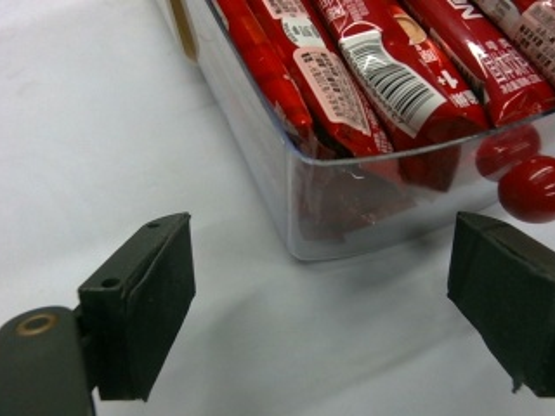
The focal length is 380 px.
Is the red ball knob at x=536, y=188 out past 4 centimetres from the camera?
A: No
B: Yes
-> B
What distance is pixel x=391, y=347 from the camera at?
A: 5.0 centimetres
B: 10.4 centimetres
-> B
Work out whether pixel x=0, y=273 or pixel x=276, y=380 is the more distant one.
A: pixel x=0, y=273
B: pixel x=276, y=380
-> A
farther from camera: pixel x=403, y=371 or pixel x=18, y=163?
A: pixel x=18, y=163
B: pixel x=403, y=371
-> A
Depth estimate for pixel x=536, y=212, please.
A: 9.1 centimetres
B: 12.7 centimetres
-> A
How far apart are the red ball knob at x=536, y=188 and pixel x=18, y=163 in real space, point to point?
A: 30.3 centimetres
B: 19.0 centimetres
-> B
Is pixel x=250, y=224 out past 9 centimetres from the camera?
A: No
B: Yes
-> B
